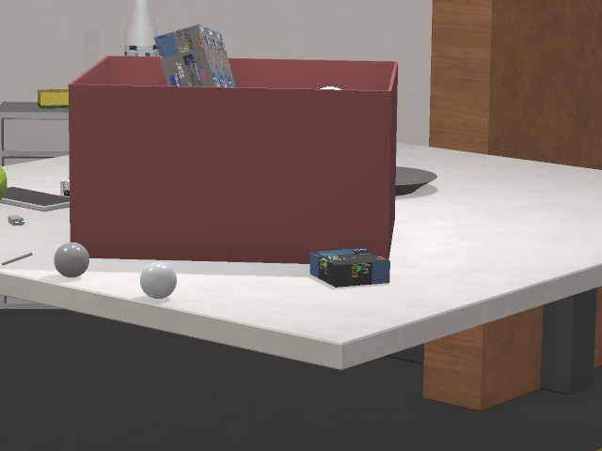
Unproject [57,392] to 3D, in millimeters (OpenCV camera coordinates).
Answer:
(-485, 333, 4282)

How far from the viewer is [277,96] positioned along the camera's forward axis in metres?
2.644

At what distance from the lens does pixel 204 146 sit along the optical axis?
266.3 cm

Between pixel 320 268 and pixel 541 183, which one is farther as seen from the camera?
pixel 541 183

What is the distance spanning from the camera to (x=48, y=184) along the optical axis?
3.203 metres

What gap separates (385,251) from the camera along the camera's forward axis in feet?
8.768

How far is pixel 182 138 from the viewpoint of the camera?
266.3 cm

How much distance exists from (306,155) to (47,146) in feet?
7.551

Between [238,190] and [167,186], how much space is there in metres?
0.088

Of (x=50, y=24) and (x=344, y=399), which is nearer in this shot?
(x=344, y=399)

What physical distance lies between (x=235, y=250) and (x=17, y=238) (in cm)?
31.9

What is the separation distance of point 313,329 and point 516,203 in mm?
811

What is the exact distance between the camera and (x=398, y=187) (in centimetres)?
311.5

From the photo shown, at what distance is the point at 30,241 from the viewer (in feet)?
9.171

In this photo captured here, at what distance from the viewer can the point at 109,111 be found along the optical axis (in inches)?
104.83

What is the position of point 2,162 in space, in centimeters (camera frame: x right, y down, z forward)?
(-68.2, -14.5, 490.5)

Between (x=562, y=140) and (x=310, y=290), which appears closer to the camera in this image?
(x=310, y=290)
